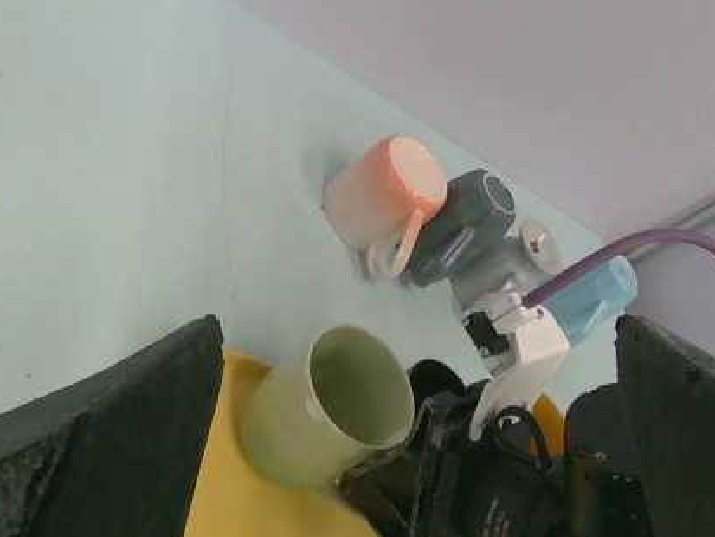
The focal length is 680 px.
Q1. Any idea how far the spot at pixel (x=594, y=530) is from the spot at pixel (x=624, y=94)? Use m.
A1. Roughly 0.672 m

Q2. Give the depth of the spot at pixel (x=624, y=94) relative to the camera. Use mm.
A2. Roughly 818 mm

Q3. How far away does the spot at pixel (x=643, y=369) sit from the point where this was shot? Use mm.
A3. Roughly 127 mm

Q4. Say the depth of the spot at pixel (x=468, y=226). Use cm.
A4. Roughly 63.7 cm

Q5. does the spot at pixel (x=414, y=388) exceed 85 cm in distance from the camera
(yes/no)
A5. No

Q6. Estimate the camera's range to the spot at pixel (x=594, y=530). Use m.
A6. Roughly 0.285 m

